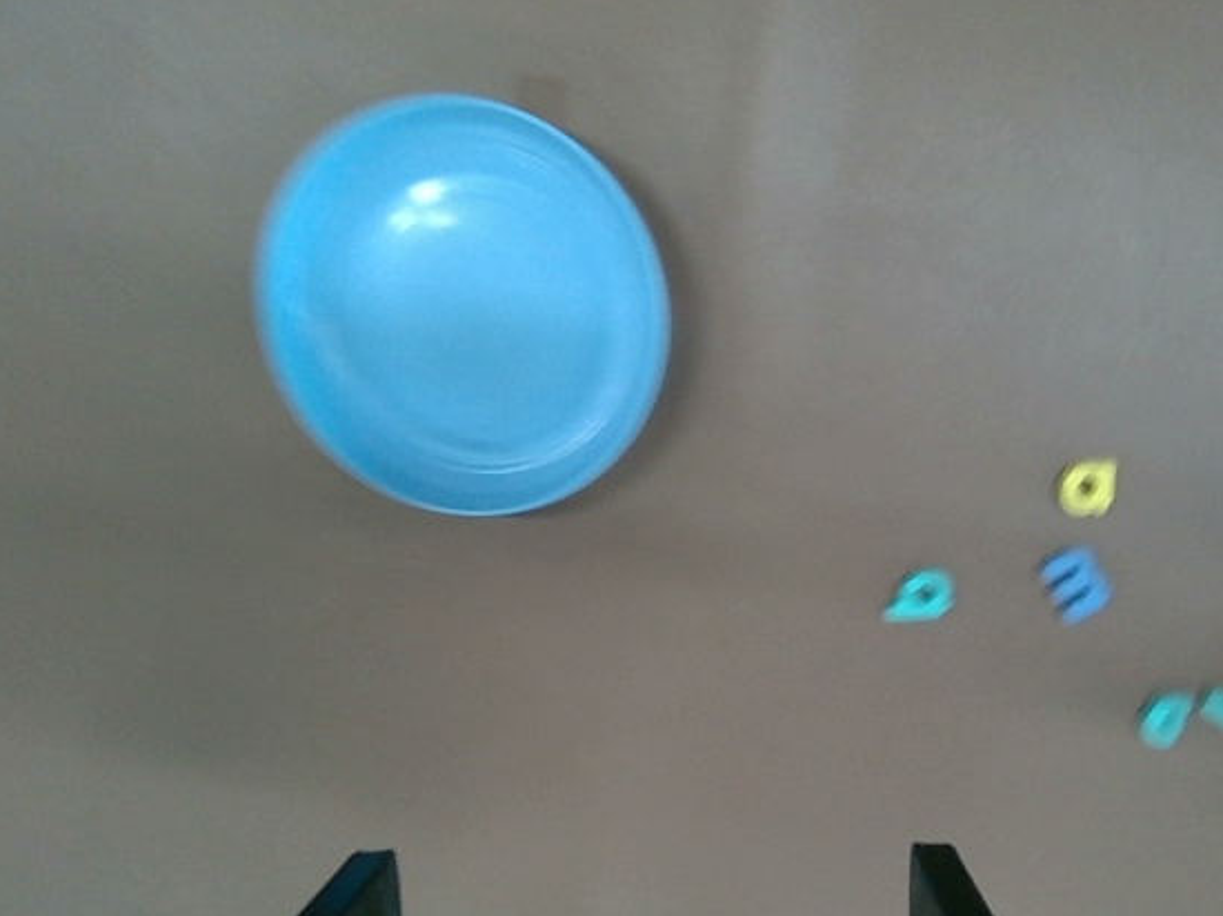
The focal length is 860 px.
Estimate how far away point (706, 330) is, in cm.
43.4
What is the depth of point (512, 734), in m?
0.510
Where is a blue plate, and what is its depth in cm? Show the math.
Pixel: (463, 292)
Opposite edges: (462, 96), (462, 512)
Apparent size = 512 - 96 = 416 px
Physical size: about 19.8 cm
Distance from the camera = focal length * physical size / apparent size = 860 * 19.8 / 416 = 40.9 cm
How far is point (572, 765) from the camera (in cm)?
51.4
